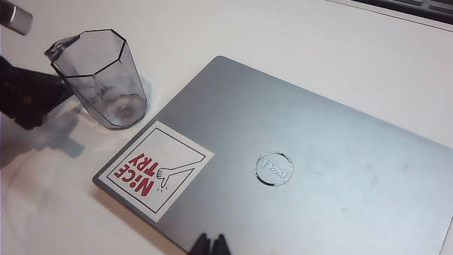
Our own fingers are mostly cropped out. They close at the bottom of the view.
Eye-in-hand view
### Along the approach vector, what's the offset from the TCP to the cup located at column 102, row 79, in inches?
approx. 10.4in

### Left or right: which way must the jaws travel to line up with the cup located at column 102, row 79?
left

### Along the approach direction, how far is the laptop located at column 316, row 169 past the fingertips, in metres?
approx. 0.209m

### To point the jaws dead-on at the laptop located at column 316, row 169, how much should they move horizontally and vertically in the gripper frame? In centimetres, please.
right by 7.7cm and down by 14.8cm

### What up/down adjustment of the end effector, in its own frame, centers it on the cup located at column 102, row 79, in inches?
down by 2.9in

